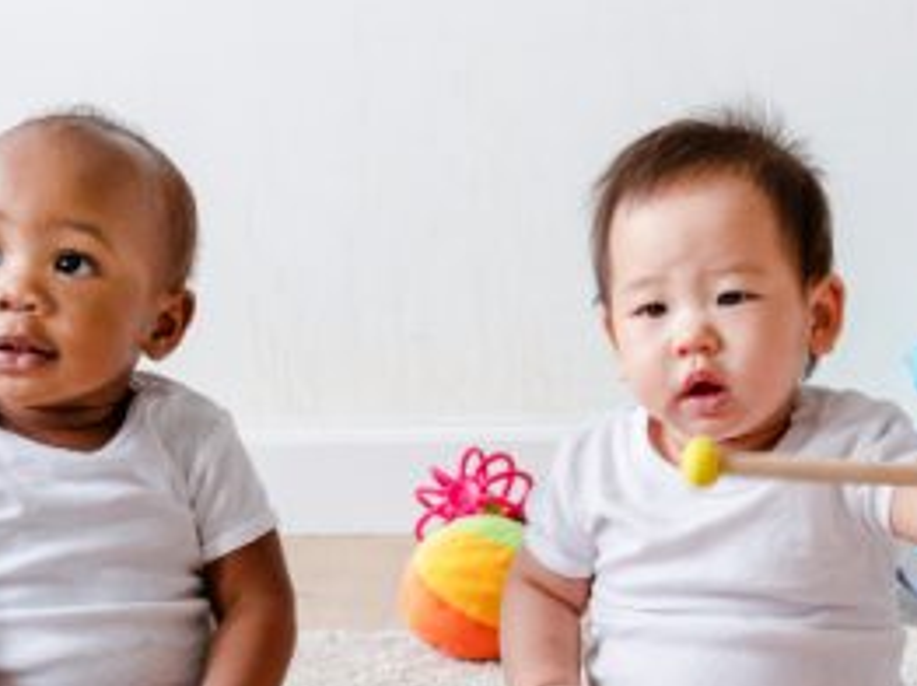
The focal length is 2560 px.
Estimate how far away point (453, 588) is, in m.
1.993
